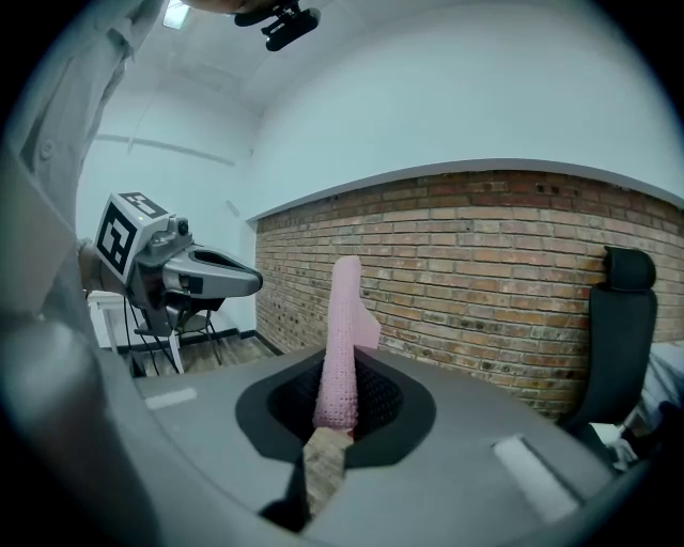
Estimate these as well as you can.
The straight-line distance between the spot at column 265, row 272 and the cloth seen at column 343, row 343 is 5.8 feet.
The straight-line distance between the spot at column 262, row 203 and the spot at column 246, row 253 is 2.3 feet.
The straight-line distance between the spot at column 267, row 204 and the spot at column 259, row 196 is 0.9 feet.
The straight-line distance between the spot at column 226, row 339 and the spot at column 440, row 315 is 7.3 feet.
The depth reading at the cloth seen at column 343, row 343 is 0.3 feet.
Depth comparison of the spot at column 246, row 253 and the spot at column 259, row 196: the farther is the spot at column 246, row 253.
